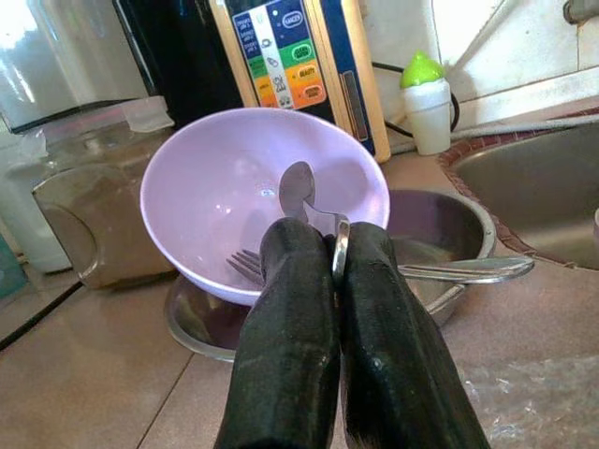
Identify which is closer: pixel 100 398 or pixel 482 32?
pixel 100 398

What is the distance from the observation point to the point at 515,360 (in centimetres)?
14.7

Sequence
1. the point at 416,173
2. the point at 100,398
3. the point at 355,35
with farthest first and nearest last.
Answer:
the point at 416,173, the point at 355,35, the point at 100,398

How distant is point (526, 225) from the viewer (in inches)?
17.42

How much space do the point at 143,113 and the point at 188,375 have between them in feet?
0.679

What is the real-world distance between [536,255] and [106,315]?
0.986 ft

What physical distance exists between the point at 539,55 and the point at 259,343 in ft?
1.843

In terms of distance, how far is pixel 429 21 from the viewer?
0.472 meters

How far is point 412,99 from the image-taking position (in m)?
0.414

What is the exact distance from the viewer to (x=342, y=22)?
346 millimetres

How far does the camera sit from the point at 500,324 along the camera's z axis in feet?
0.549

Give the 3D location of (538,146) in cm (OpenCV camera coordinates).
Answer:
(27.0, -9.2, 42.7)

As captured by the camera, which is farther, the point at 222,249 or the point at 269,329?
the point at 222,249

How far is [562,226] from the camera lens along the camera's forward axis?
0.437 metres

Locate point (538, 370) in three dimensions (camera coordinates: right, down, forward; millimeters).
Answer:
(88, 54, 140)

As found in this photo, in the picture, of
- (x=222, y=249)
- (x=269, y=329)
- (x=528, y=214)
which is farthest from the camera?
(x=528, y=214)

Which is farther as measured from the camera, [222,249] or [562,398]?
[222,249]

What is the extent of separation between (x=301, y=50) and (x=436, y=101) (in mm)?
159

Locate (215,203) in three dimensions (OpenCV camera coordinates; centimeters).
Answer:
(-5.8, -1.5, 25.4)

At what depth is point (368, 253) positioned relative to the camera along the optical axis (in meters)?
0.082

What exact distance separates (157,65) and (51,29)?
129 mm

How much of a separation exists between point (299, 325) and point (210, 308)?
0.168 m

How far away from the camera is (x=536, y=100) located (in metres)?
0.485
